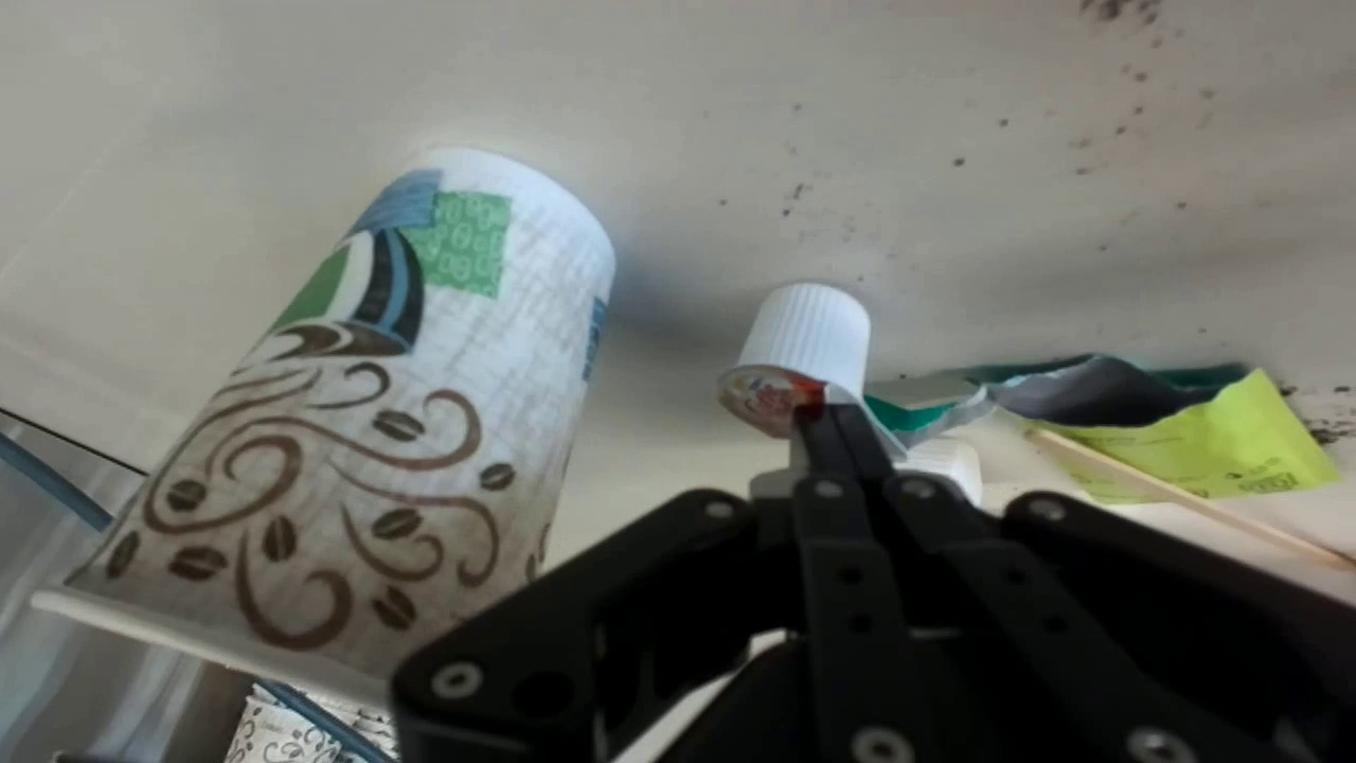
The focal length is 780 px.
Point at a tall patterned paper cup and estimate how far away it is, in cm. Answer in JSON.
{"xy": [381, 424], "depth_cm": 13.7}
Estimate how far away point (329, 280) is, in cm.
15.6
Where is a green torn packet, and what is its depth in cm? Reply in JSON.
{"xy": [1197, 444], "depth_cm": 17.8}
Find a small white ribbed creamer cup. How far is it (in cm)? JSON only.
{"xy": [809, 333], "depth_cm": 17.7}
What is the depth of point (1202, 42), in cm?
11.4
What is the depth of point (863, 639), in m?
0.085
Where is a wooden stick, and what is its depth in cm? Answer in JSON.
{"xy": [1177, 493], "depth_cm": 20.3}
